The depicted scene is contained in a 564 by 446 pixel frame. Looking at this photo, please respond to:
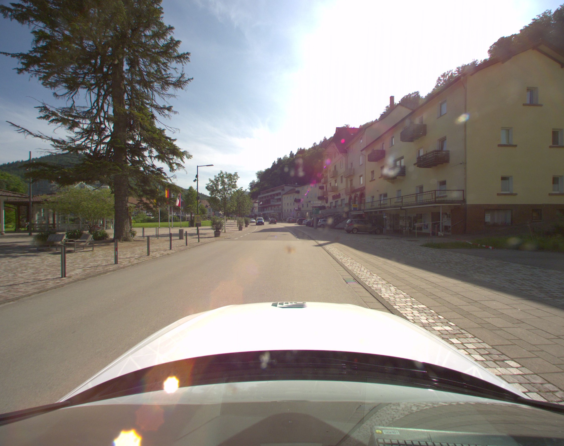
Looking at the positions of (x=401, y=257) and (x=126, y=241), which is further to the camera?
(x=126, y=241)

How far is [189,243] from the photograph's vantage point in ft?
46.9

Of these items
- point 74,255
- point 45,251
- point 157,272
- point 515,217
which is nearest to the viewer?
point 157,272

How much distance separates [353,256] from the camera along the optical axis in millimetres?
8976

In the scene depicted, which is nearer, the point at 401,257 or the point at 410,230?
the point at 401,257

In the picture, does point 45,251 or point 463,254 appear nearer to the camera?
point 463,254

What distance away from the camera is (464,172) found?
53.6 ft

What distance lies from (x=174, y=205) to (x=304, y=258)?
12664 mm

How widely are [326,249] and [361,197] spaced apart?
27058 mm

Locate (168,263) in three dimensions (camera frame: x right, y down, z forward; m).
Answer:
(-4.27, 1.51, 7.71)

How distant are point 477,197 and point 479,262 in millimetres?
12828

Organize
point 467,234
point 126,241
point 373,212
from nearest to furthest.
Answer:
point 126,241 → point 467,234 → point 373,212

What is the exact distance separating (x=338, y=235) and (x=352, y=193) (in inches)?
841

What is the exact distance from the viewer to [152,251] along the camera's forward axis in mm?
10697

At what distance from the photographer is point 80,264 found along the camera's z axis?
25.0ft

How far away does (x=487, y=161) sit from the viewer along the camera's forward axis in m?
16.3

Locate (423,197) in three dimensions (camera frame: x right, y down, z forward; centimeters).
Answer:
(1137, -200, 1737)

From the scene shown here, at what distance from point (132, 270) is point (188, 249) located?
5.05 m

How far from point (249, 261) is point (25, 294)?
5.46 metres

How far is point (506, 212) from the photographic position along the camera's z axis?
55.2 feet

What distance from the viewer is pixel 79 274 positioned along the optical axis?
629cm

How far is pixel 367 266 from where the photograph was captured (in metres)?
7.16

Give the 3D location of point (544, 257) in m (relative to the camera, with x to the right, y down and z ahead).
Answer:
(9.19, 1.27, 7.52)
